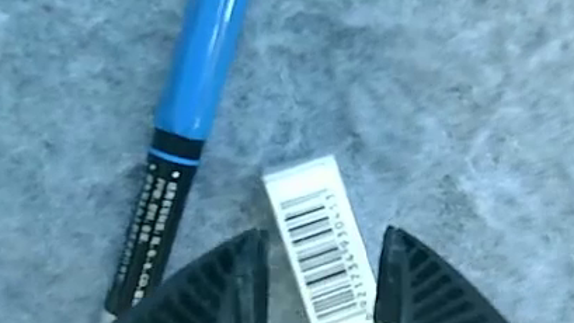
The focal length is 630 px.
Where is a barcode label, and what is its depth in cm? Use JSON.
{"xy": [329, 268], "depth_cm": 13.9}
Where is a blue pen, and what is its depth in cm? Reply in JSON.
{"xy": [216, 9], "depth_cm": 13.3}
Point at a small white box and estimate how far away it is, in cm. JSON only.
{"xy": [306, 193], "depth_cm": 13.9}
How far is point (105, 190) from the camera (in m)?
0.142
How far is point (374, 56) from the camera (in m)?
0.144
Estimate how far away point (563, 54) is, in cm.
14.7
